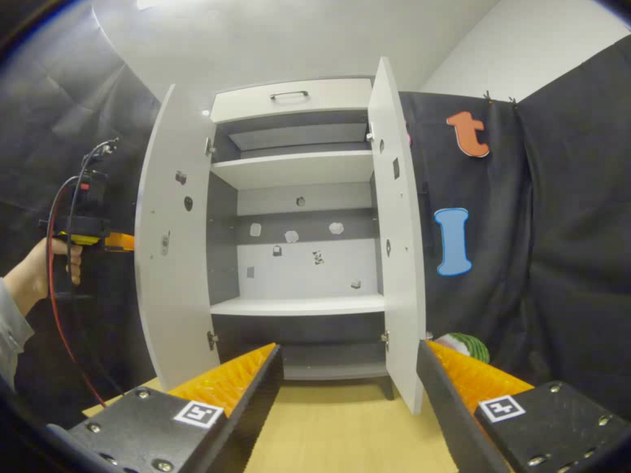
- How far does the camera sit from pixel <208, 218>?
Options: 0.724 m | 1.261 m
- 0.724 m
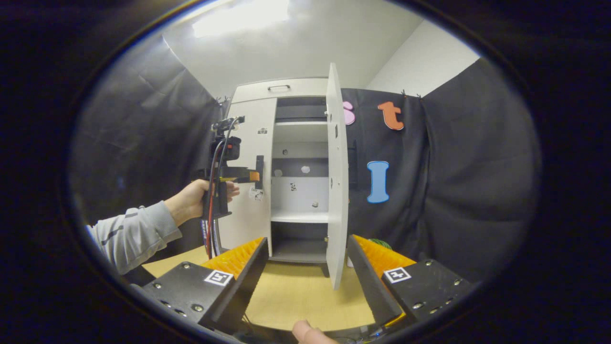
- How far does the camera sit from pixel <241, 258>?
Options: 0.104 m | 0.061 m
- 0.104 m
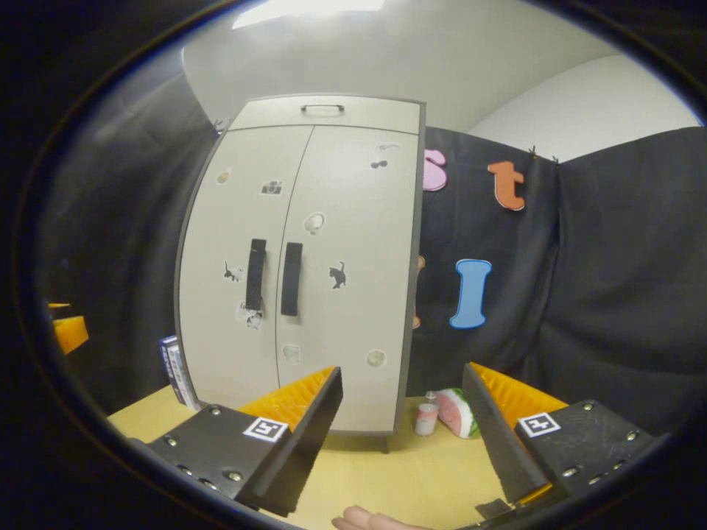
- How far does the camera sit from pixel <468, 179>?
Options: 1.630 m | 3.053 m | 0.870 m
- 0.870 m
